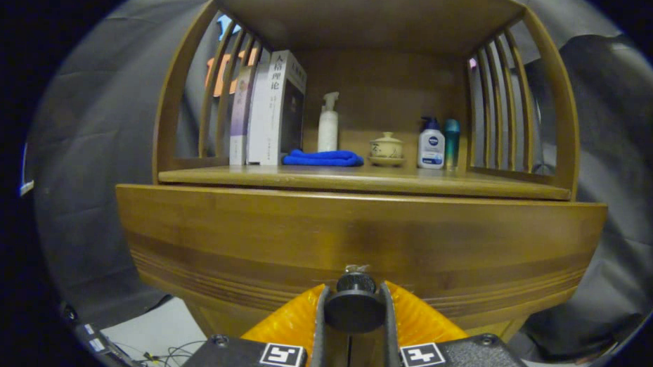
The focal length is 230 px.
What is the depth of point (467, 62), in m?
0.43
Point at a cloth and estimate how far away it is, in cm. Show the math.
Pixel: (329, 159)
Opposite edges: (285, 157), (362, 158)
Size in pixels = √((362 - 285)² + (158 - 157)²) = 77 px
Actual size ≈ 14.1 cm
Distance = focal length · actual size / size in pixels = 230 · 14.1 / 77 = 42.1 cm
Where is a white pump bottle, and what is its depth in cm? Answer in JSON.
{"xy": [329, 114], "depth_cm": 47.3}
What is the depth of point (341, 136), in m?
0.52
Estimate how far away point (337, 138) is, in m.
0.49
